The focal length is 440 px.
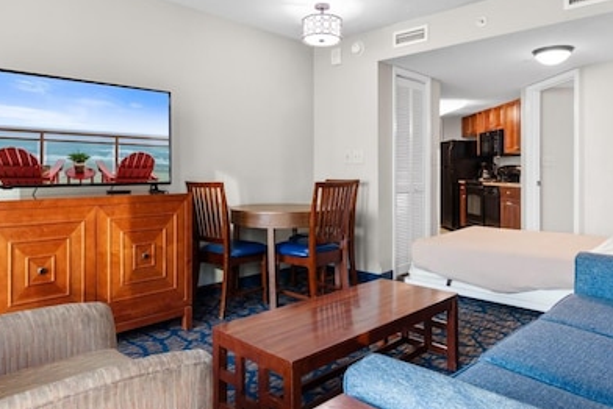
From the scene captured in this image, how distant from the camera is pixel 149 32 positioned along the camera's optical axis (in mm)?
3244

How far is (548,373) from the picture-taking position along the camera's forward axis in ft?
4.41

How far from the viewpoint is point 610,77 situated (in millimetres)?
4178

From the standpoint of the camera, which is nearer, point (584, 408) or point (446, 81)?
point (584, 408)

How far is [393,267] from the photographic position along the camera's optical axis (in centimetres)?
430

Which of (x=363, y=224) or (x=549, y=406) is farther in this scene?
(x=363, y=224)

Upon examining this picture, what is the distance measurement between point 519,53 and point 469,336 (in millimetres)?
2510

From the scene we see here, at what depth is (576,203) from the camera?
4.48 metres

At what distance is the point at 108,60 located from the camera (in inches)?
120

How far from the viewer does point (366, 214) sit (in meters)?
4.13

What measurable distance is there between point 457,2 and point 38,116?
3.04m

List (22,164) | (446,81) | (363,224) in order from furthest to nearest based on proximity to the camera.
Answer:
1. (446,81)
2. (363,224)
3. (22,164)

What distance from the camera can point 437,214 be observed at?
196 inches

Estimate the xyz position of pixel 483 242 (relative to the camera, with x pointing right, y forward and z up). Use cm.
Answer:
(136, 339, -28)

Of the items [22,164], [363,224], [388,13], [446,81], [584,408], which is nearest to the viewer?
[584,408]

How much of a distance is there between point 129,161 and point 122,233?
57 centimetres

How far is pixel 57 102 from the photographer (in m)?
2.59

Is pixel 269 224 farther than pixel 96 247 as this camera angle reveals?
Yes

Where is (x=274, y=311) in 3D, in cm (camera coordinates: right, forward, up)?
(-15, 208, -49)

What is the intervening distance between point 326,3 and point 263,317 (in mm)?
2496

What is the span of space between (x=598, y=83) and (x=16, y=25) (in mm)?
4993

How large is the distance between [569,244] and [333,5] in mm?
2560

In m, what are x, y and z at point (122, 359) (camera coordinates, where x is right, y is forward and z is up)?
(-0.59, 1.46, -0.49)
